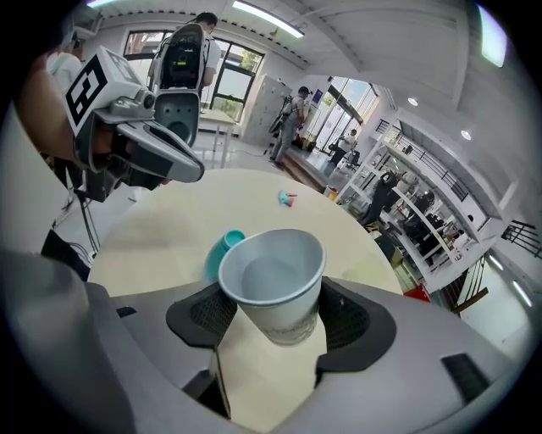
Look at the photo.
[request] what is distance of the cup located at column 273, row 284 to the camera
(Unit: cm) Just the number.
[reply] 9.3
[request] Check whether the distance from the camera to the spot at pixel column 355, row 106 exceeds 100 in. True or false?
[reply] True.
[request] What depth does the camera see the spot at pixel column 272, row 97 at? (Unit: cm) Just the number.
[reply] 258.1
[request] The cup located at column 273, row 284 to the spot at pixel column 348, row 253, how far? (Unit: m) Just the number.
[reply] 0.426
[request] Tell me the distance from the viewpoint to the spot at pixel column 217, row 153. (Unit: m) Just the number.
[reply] 2.369
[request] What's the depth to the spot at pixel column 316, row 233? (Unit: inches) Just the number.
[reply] 16.7
